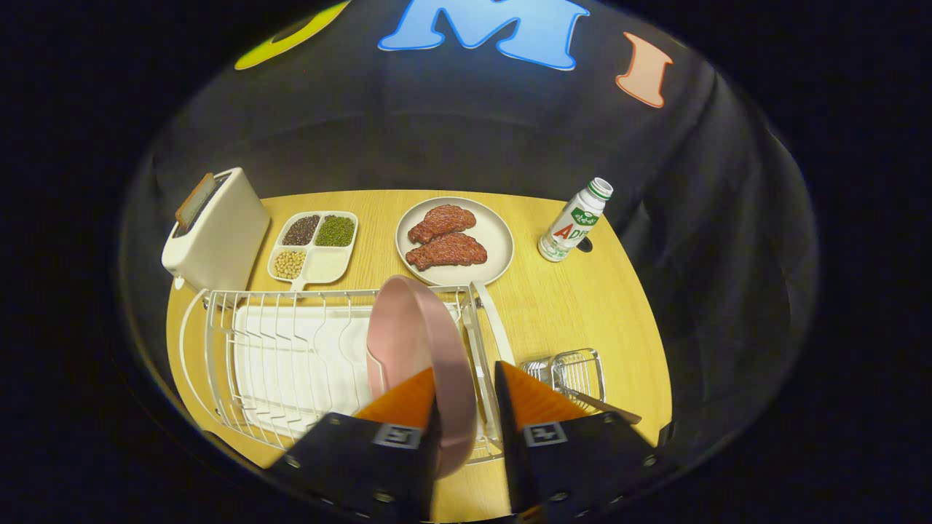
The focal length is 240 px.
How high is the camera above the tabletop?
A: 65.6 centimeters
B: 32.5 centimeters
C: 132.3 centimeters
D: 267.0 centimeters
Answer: B
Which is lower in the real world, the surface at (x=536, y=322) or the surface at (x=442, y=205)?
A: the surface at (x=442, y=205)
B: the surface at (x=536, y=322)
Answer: B
